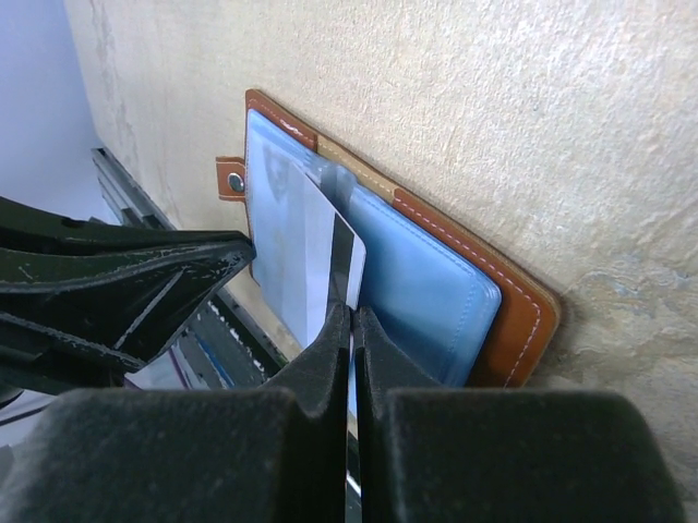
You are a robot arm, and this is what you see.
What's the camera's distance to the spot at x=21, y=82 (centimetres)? 55.3 centimetres
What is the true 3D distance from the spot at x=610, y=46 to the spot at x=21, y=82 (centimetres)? 70.9 centimetres
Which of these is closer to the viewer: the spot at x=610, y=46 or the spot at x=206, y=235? the spot at x=610, y=46
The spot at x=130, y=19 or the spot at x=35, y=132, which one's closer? the spot at x=130, y=19
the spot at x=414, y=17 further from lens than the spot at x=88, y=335 no
